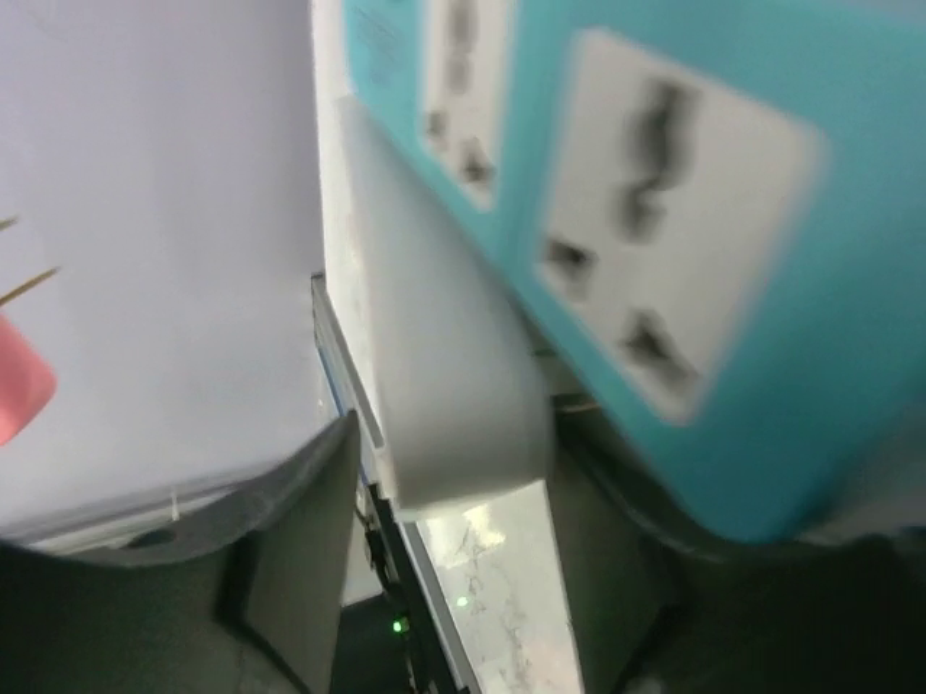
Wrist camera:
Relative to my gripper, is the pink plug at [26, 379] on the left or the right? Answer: left
